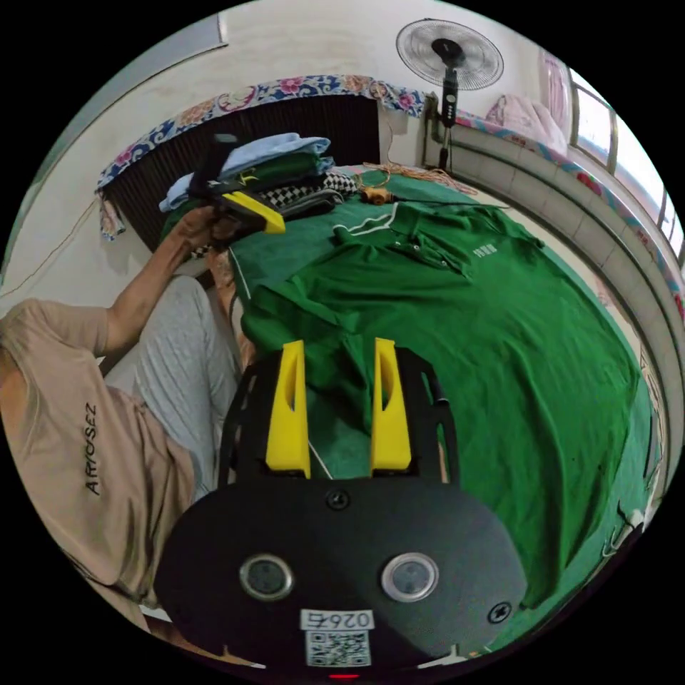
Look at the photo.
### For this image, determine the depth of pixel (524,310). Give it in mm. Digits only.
287

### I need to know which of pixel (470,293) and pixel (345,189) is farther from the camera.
pixel (345,189)

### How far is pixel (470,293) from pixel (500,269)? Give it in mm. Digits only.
141

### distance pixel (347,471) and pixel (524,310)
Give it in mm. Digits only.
408

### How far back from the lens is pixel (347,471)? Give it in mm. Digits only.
212

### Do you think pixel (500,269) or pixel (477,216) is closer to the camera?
pixel (500,269)

